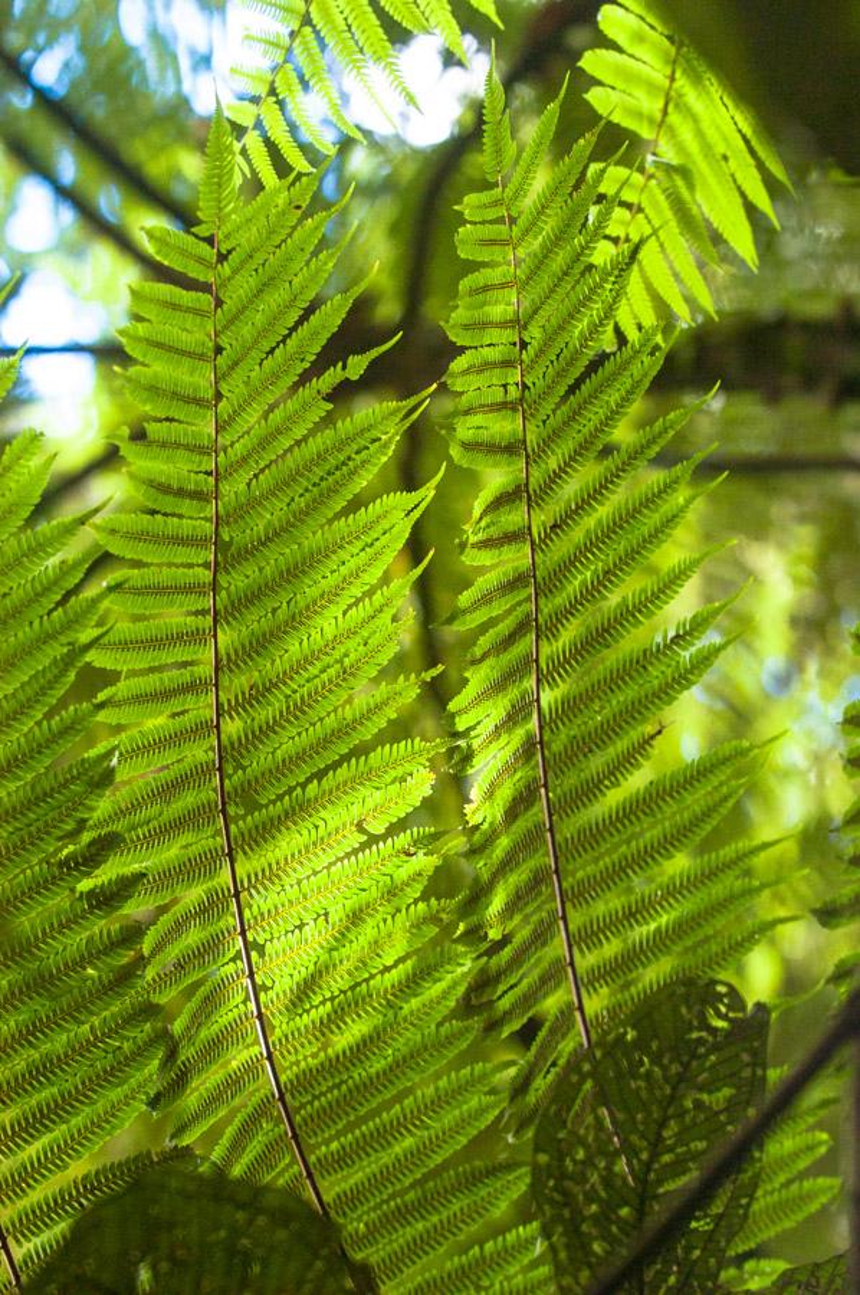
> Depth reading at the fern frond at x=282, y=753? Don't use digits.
eighty-three centimetres
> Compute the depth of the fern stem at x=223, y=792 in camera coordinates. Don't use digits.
eighty-two centimetres
